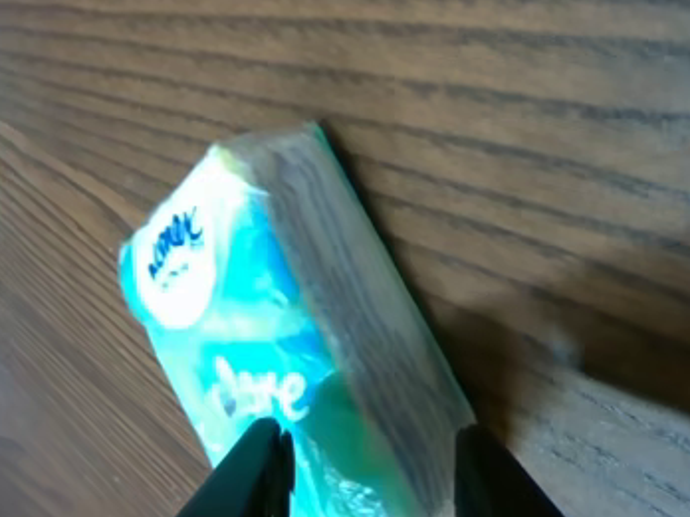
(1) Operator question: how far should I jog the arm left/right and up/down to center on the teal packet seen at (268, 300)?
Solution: Left by 0.7 in and up by 0.7 in.
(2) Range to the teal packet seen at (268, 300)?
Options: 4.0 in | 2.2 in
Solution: 4.0 in
